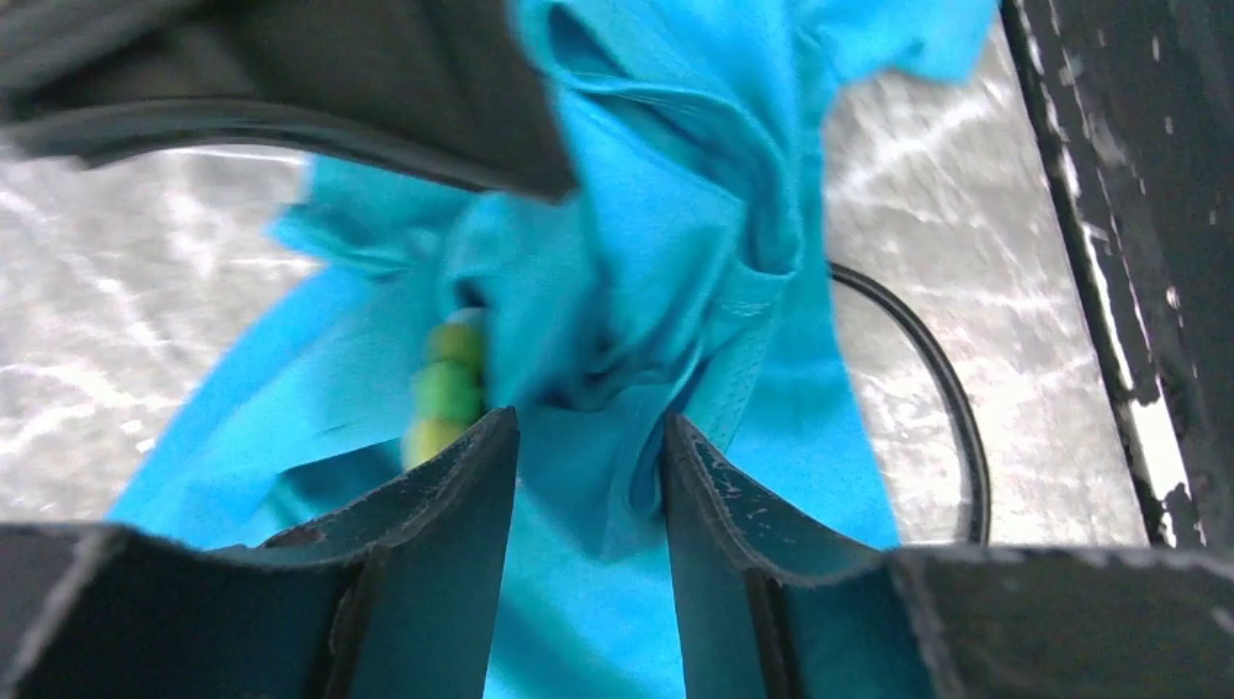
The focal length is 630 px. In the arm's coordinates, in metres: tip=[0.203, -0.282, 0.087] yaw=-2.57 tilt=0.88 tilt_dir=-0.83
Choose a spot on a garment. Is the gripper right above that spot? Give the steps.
Garment: at (649, 287)
Going straight down, the gripper lands at: (614, 412)
Offset right in the image ≈ 0.011 m
Offset up in the image ≈ 0.034 m
Image right, in the arm's axes = (cos(yaw), sin(yaw)) = (cos(-2.57), sin(-2.57)) = (-0.841, -0.541)
Image up, in the arm's axes = (-sin(yaw), cos(yaw)) = (0.541, -0.841)
Move = offset right × image right + offset up × image up = 0.011 × (-0.841, -0.541) + 0.034 × (0.541, -0.841) = (0.009, -0.035) m
Goal = tip + move = (0.203, -0.282) + (0.009, -0.035) = (0.212, -0.317) m
Distance to move = √(0.009² + (-0.035)²) = 0.036 m
Lined up (within 0.02 m)? 0.036 ≥ 0.02, so no
